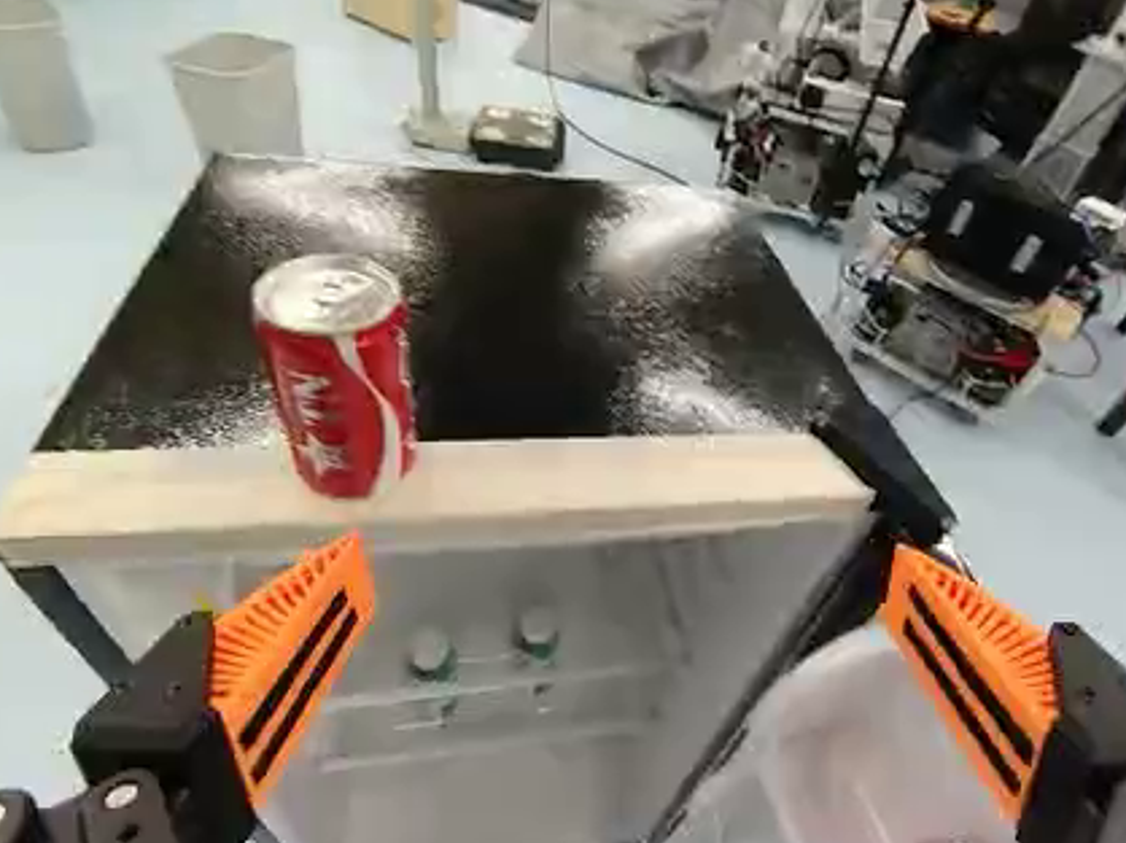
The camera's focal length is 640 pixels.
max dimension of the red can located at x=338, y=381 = 11.4 centimeters
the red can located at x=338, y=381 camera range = 27.0 centimeters
